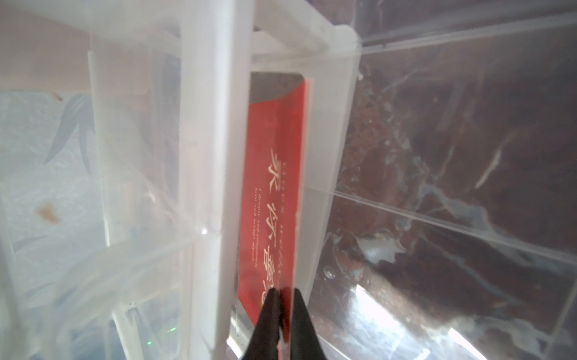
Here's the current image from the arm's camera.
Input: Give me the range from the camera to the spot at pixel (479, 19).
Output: 7.0 centimetres.
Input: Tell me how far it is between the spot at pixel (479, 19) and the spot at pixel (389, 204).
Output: 7.0 centimetres.
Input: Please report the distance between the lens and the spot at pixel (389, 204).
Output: 9.6 centimetres.
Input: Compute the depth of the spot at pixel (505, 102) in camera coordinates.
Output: 6.8 centimetres.
